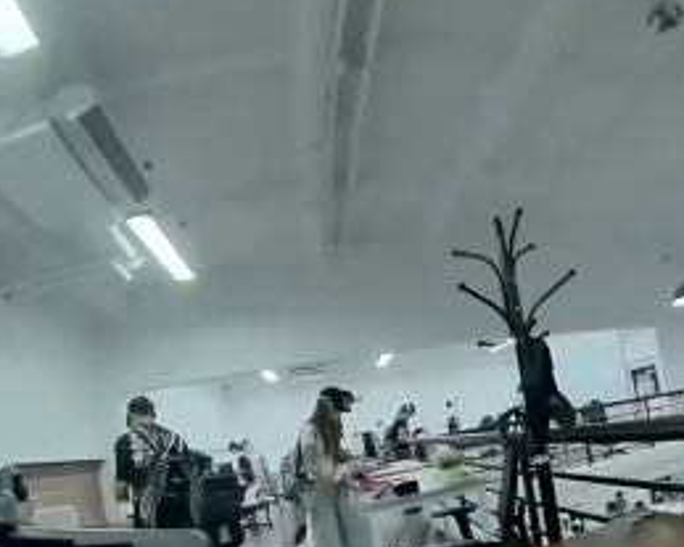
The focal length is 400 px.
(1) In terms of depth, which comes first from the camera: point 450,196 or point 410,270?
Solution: Point 450,196.
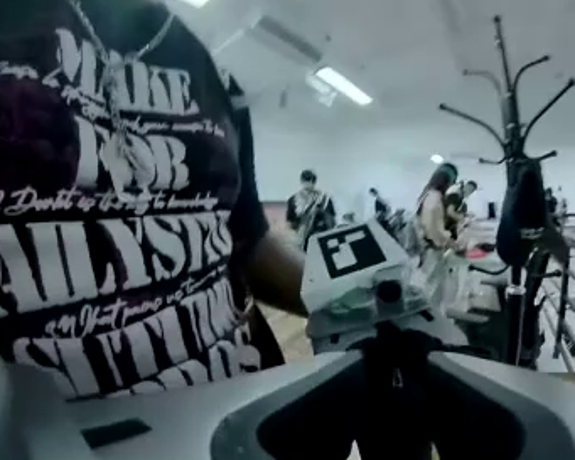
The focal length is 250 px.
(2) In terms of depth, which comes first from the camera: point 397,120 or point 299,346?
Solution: Point 299,346.
